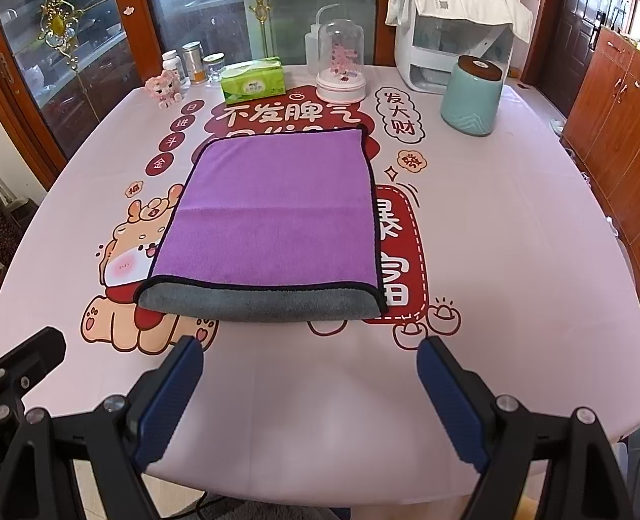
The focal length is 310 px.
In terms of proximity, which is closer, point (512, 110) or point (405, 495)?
point (405, 495)

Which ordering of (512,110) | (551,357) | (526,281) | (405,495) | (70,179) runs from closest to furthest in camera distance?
(405,495) → (551,357) → (526,281) → (70,179) → (512,110)

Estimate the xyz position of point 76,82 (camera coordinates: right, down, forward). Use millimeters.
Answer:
(-1230, -896, 1007)

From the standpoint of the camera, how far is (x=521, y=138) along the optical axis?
1.730 ft

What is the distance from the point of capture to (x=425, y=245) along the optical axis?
0.383m

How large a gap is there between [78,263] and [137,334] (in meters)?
0.188

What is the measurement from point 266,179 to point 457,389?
1.358 ft

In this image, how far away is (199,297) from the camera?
13.12 inches

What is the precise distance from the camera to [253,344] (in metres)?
0.319

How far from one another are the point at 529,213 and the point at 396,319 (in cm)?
30.0

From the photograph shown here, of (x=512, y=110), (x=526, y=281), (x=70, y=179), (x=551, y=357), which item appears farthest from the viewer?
(x=512, y=110)

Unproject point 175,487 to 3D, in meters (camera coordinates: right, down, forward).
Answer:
(-0.476, 0.768, 0.746)

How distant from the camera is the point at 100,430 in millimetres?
57

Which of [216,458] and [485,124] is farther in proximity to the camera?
[485,124]

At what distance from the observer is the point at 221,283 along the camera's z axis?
354 millimetres

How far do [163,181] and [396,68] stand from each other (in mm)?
641

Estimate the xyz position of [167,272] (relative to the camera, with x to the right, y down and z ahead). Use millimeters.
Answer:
(-194, 17, 362)

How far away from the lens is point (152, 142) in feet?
1.749

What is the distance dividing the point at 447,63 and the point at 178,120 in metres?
0.593

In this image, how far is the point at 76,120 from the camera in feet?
3.219

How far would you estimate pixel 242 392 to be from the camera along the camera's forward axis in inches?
11.45

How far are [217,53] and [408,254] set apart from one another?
767mm
